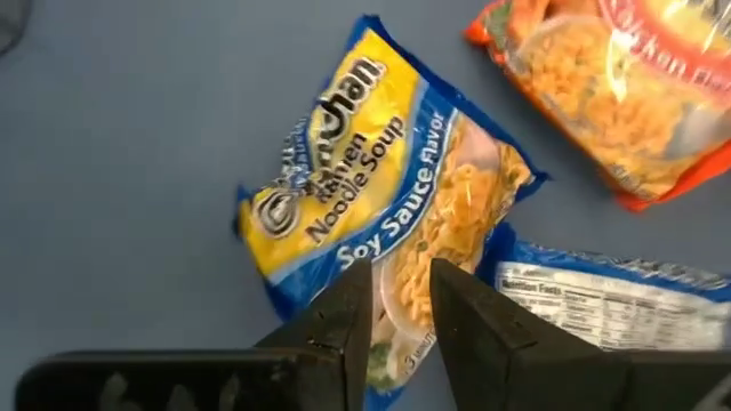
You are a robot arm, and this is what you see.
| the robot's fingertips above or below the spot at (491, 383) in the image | above |
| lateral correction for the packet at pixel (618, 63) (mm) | 101 to the right |
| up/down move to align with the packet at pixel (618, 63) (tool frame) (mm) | 61 up |
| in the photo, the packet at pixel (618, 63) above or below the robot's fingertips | above |
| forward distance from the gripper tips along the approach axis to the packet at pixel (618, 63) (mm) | 80 |
